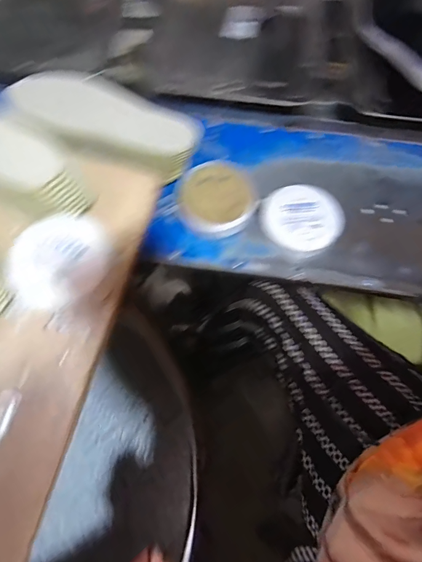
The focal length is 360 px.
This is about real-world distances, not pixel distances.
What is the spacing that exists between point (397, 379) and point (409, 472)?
0.210 meters

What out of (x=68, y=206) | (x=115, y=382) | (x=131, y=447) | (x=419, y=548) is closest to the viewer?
(x=419, y=548)

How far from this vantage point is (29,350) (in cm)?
39.6

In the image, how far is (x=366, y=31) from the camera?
52.7cm

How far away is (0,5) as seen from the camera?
661mm

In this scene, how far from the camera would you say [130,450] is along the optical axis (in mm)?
752

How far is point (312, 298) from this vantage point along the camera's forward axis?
53.6cm

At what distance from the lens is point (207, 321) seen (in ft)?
3.178

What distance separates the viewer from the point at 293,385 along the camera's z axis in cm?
50.4

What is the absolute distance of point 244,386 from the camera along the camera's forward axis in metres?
0.925

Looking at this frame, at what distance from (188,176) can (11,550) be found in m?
0.450

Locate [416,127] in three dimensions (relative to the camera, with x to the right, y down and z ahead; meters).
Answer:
(0.303, -0.227, 0.530)

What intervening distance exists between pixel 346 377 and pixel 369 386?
0.094ft

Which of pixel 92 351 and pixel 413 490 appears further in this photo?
pixel 92 351

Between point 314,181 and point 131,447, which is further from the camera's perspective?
point 131,447

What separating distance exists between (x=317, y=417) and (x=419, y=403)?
0.396ft

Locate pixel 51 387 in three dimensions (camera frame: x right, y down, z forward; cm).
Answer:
(-17.3, 11.5, 39.0)

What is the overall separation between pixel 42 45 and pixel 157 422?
786mm

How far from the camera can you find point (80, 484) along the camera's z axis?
76.2cm

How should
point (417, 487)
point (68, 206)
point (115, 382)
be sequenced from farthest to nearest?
point (115, 382)
point (68, 206)
point (417, 487)

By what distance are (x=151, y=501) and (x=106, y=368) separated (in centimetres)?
29.1

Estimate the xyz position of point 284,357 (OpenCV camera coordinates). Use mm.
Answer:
(106, 111, 519)

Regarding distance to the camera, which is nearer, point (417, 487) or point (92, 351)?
point (417, 487)
